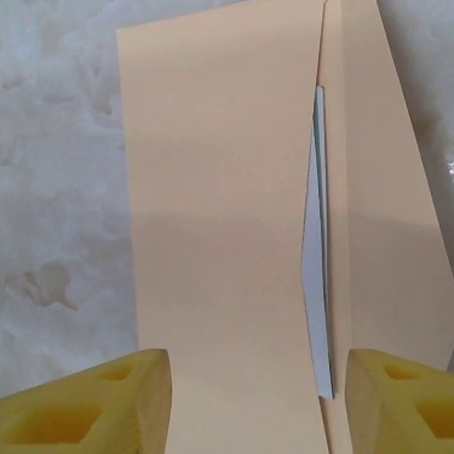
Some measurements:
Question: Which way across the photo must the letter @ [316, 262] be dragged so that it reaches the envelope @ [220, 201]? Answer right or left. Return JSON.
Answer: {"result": "left"}

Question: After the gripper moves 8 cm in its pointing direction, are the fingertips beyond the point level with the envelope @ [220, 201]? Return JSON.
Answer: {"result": false}

